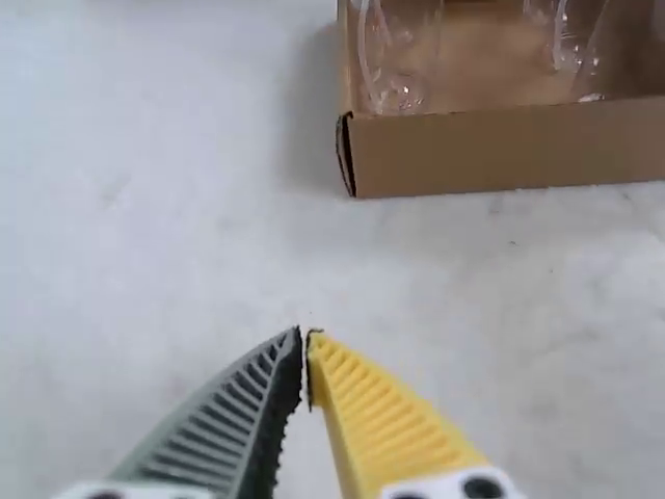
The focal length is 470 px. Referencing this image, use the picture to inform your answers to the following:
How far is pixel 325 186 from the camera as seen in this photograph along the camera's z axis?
247 mm

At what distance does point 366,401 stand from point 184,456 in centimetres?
3.8

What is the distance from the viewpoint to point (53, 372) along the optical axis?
0.658 ft

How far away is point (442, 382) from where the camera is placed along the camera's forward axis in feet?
0.60

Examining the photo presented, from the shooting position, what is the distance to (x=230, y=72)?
31.8 cm

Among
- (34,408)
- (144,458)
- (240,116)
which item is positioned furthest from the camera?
(240,116)

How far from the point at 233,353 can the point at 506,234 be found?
0.436ft

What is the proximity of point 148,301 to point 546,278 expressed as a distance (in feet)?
0.58

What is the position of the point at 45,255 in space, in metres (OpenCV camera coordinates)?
(-0.147, 0.003, 0.239)

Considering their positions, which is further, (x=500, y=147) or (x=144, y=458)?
(x=500, y=147)

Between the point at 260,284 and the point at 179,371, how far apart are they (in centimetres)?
5.1

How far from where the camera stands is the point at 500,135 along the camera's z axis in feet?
0.68

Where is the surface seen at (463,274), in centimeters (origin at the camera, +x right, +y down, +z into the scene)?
(5.7, 1.1, 20.7)

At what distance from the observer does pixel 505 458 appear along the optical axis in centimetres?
16.5

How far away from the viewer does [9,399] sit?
0.19 m

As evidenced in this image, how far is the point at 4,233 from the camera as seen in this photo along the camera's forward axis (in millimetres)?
252

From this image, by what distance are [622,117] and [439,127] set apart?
0.08 m

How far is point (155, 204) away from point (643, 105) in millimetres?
234

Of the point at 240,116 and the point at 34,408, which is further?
the point at 240,116

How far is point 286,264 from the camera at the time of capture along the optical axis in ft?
0.73

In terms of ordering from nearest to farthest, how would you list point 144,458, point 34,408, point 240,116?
point 144,458, point 34,408, point 240,116

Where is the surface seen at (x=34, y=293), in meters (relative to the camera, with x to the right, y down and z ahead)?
(-0.144, 0.021, 0.226)

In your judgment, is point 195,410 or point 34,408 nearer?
point 195,410
